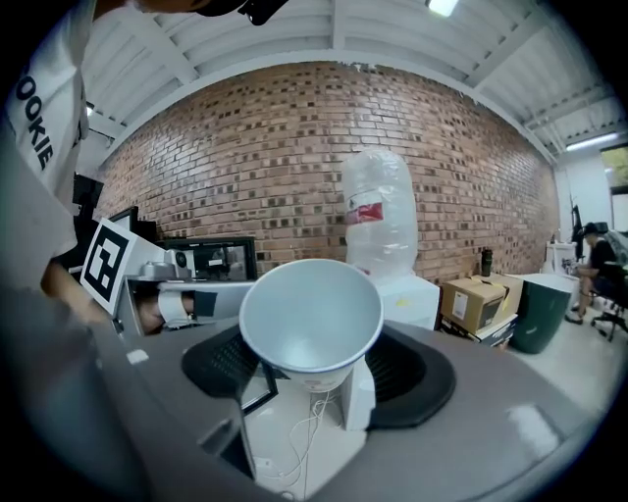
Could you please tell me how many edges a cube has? 12 edges
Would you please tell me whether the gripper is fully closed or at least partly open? Partly open
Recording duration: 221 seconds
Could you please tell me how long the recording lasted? 221 seconds
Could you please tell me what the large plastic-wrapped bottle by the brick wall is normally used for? Supplying drinking water
Distance from camera: which is greater, the cup @ <311, 320> or the dispenser @ <417, 299>? the dispenser
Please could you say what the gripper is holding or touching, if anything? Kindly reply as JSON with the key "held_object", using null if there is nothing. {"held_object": "cup"}
